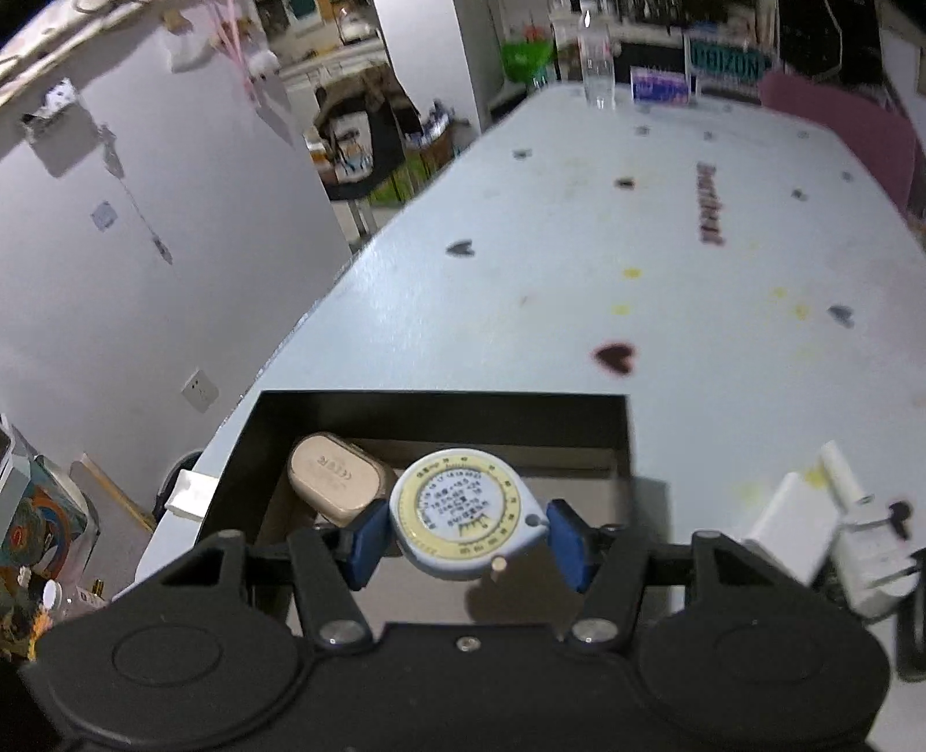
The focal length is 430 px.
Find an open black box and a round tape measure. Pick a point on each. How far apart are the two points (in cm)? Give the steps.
Open black box: at (446, 405), depth ≈ 20.7 cm
Round tape measure: at (466, 512), depth ≈ 12.7 cm
Gap across the image ≈ 3.3 cm
Depth gap = 20.7 − 12.7 = 8.0 cm
Straight-line distance = √(gap across the image² + depth gap²) = √(3.3² + 8.0²) = 8.7 cm
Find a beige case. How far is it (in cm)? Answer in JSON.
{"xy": [336, 483], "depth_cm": 21.1}
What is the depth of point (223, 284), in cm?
98.2
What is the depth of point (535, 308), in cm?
32.8
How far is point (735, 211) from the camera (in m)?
0.377
